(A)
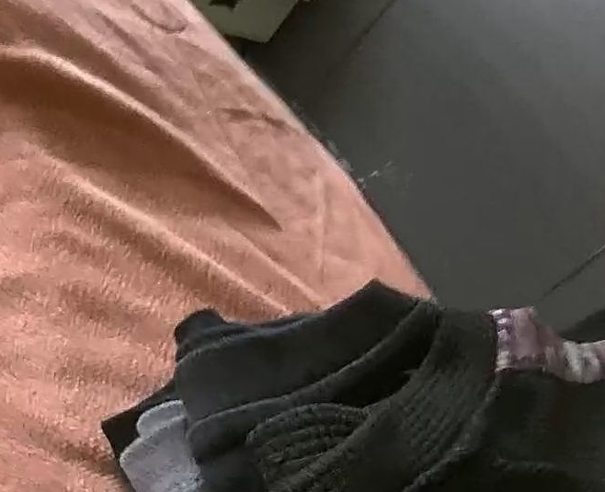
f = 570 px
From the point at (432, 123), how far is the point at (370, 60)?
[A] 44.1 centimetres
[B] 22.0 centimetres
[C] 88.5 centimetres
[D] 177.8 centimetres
[B] 22.0 centimetres
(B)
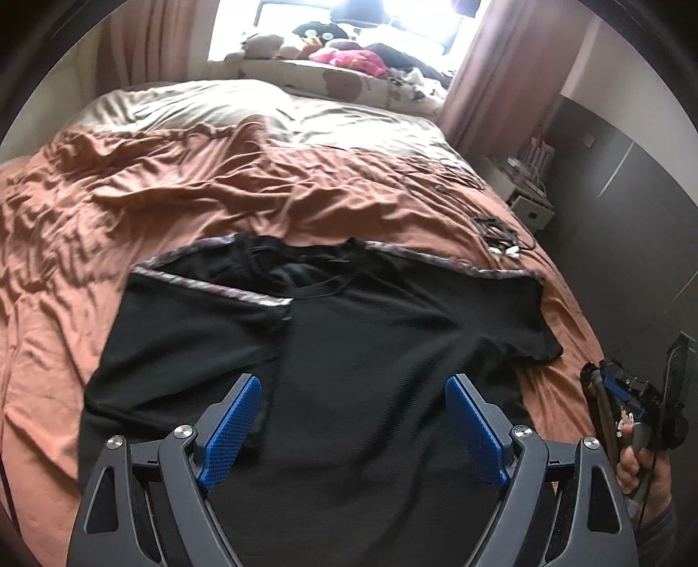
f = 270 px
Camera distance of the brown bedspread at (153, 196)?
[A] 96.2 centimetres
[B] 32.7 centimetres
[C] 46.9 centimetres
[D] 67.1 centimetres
[B] 32.7 centimetres
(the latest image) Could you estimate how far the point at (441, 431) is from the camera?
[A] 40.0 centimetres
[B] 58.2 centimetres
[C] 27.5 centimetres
[C] 27.5 centimetres
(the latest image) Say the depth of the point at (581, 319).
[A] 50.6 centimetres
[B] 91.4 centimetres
[A] 50.6 centimetres
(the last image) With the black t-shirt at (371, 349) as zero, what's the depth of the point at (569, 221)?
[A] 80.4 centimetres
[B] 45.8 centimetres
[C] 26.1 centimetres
[A] 80.4 centimetres
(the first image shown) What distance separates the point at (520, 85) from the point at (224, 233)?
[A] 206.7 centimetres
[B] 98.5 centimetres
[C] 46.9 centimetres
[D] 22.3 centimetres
[B] 98.5 centimetres
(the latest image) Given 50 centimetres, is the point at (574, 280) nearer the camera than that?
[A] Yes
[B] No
[B] No
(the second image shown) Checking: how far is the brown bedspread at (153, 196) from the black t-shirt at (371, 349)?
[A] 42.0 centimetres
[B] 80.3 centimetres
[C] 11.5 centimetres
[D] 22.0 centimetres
[A] 42.0 centimetres
